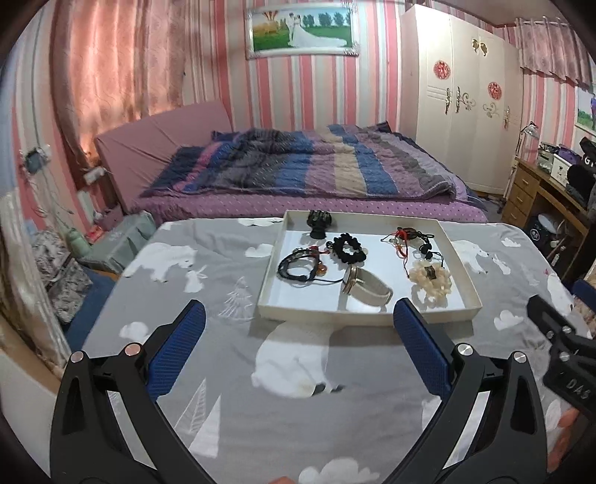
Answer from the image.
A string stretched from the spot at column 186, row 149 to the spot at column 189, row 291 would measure 1576 millimetres.
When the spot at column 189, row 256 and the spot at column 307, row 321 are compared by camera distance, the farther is the spot at column 189, row 256.
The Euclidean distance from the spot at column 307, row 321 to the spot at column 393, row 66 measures 3045 millimetres.
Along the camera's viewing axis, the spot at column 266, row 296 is 315 millimetres out.
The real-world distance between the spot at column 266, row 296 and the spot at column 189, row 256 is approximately 201 millimetres.
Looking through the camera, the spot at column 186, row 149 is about 1539 millimetres away.
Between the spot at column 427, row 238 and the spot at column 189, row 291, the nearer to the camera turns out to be the spot at column 189, row 291.
